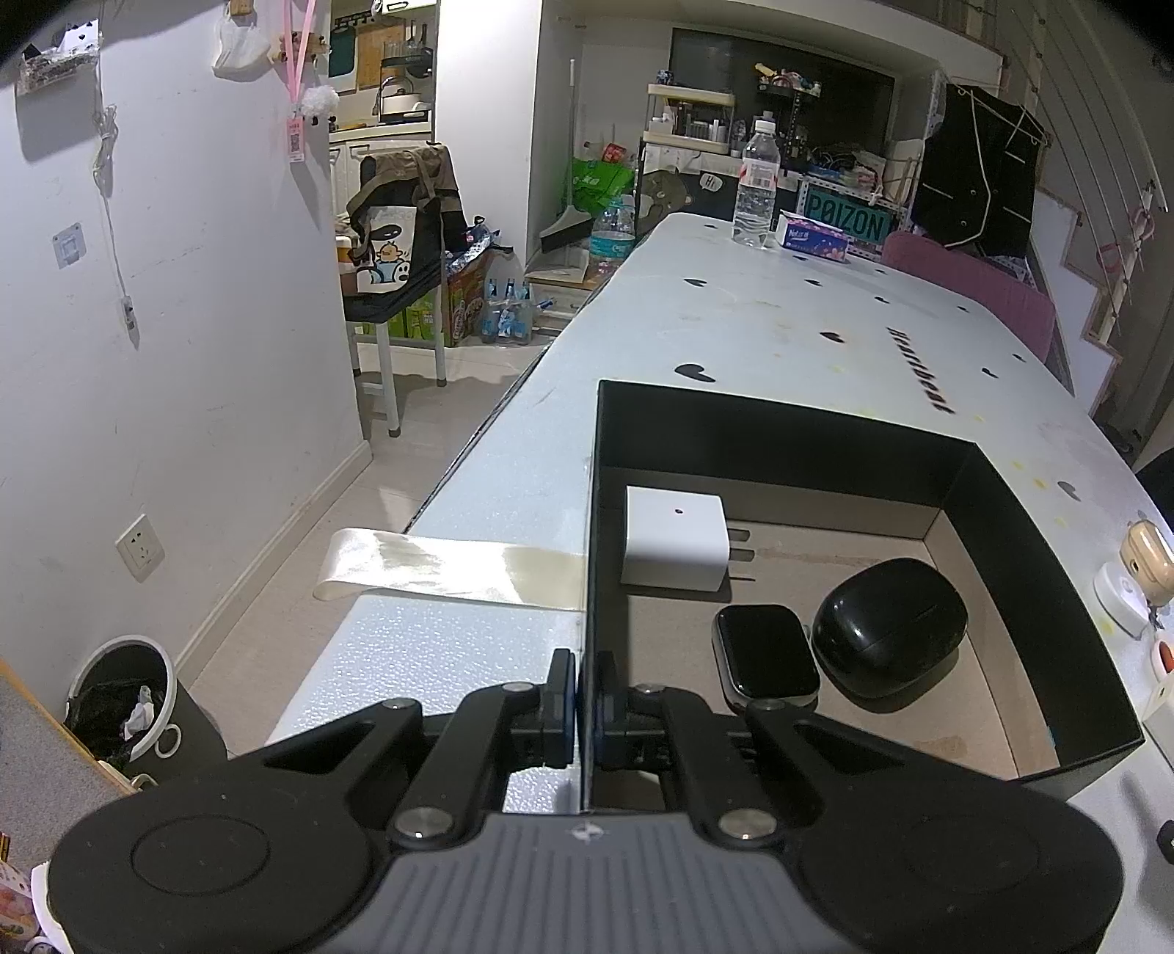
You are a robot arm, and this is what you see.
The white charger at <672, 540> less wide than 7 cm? yep
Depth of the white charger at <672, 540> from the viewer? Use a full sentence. Measured from the camera, the white charger at <672, 540> is 21.0 cm away.
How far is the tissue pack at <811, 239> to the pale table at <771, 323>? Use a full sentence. The segment joining the tissue pack at <811, 239> and the pale table at <771, 323> has a length of 45.8 cm.
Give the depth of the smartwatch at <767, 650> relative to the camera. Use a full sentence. Along the camera's viewing axis, the smartwatch at <767, 650> is 19.1 cm out.
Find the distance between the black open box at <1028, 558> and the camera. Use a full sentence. From where the picture was taken, the black open box at <1028, 558> is about 18.0 cm away.
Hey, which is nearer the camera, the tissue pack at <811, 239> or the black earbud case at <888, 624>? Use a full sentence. Out of the tissue pack at <811, 239> and the black earbud case at <888, 624>, closest to the camera is the black earbud case.
